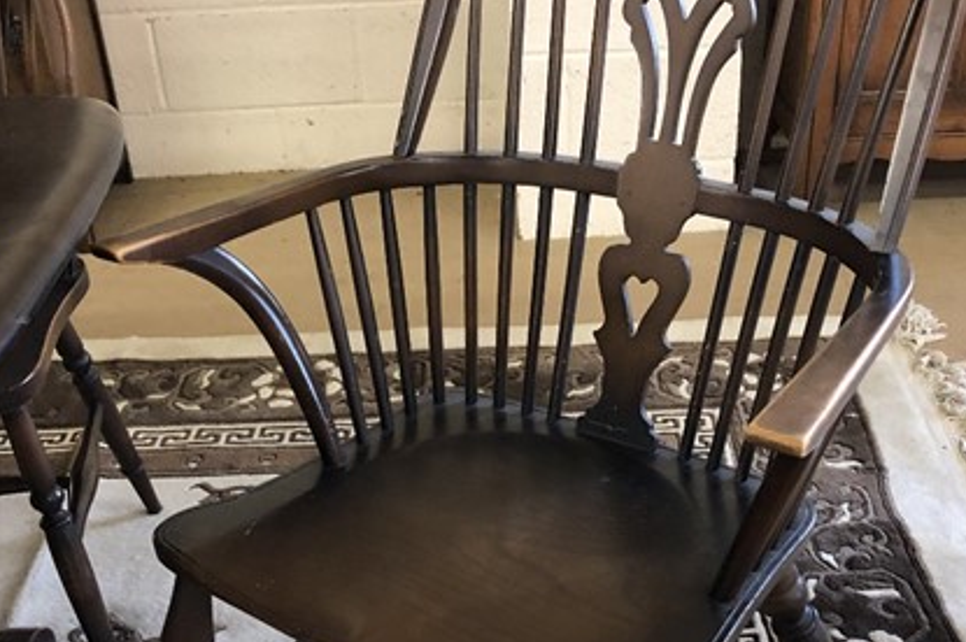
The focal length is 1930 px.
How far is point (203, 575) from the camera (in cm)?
137.7
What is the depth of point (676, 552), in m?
1.393
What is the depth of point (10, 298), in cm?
127.2
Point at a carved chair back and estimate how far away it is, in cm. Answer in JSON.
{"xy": [643, 108], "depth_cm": 147.0}
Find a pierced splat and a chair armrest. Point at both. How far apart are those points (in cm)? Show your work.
Pierced splat: at (676, 80), depth ≈ 142.6 cm
Chair armrest: at (233, 215), depth ≈ 138.5 cm
Gap across the image ≈ 33.8 cm
Depth gap = 142.6 - 138.5 = 4.1 cm
Distance = √(gap across the image² + depth gap²) = √(33.8² + 4.1²) = 34.0 cm
